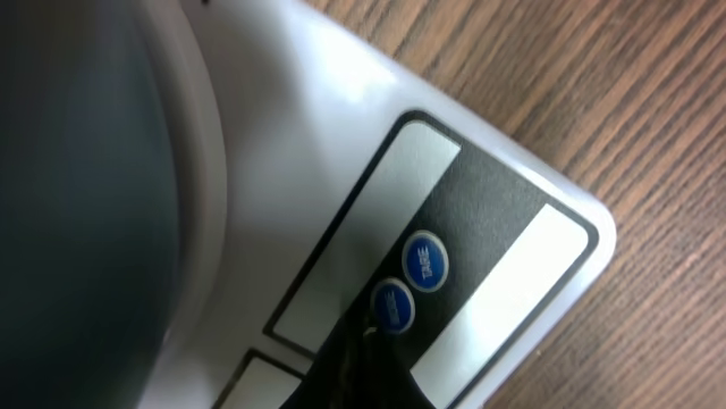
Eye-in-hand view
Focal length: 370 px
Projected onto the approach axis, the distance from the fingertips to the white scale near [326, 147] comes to 0.010 meters.
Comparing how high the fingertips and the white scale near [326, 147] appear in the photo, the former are lower.
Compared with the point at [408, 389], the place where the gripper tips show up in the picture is higher.
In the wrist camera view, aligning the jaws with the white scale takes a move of 0.008 meters left and 0.047 meters up.
